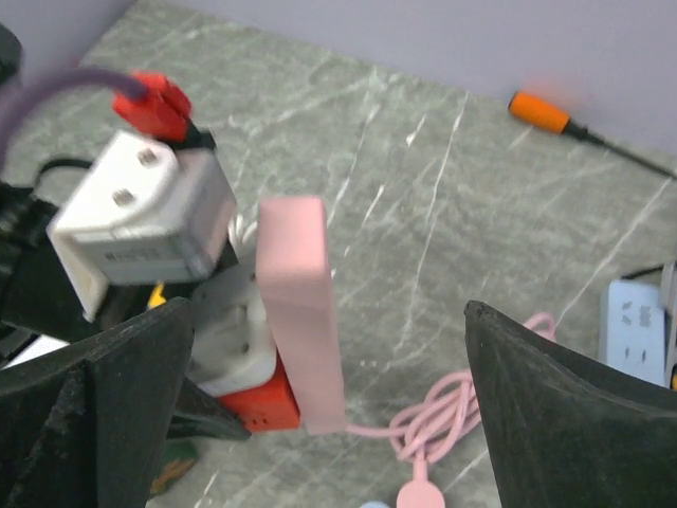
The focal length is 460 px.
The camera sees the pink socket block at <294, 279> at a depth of 0.18 metres.
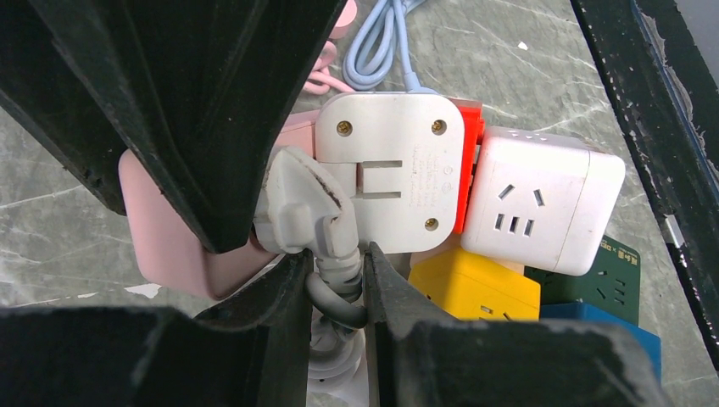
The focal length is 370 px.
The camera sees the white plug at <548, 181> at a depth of 0.16 metres.
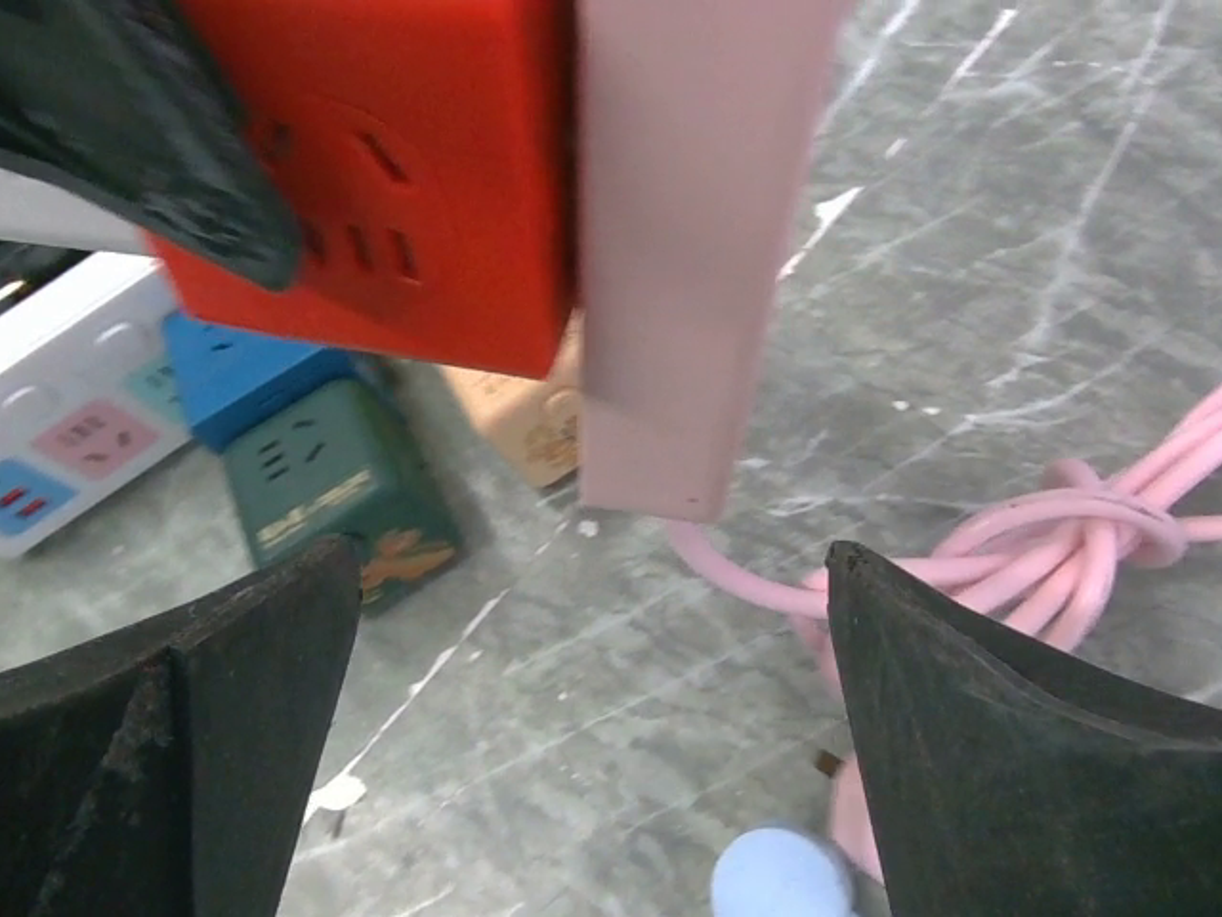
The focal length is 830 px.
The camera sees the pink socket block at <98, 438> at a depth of 0.33 metres.
